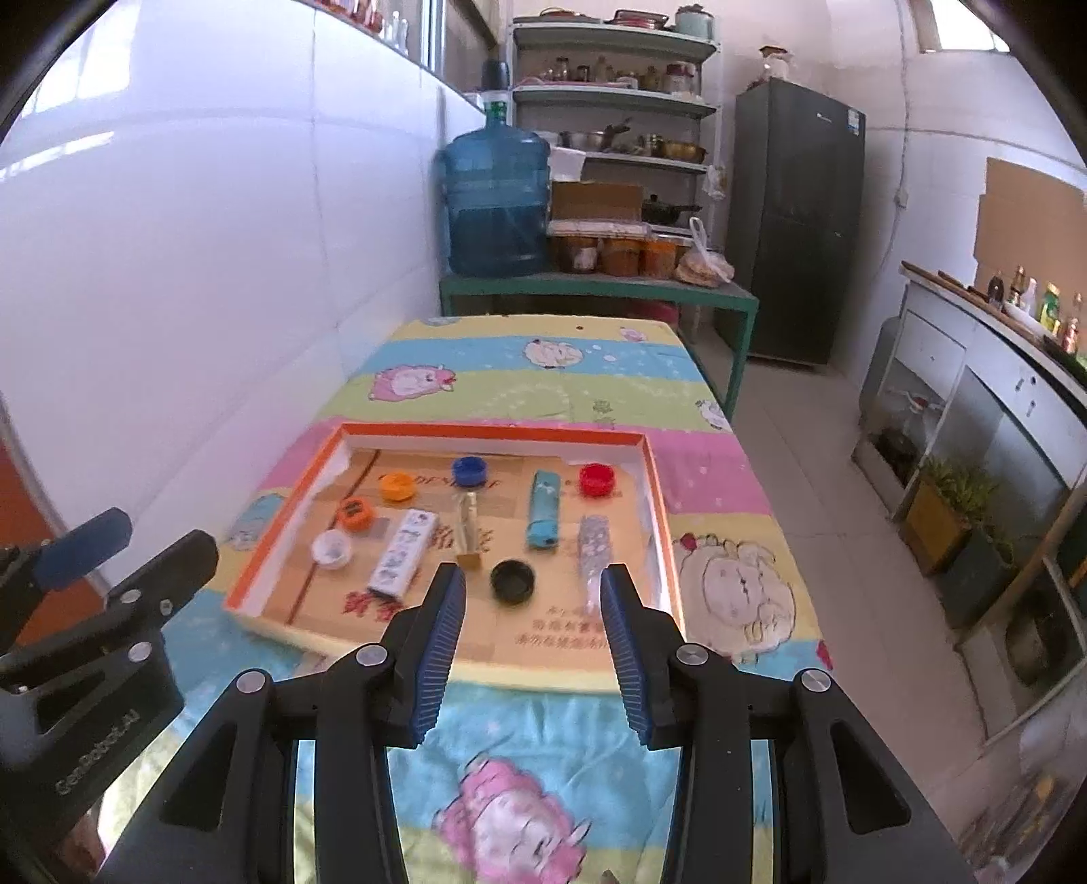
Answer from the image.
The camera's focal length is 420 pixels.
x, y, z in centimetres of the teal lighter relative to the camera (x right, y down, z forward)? [0.4, 5.0, 29.9]
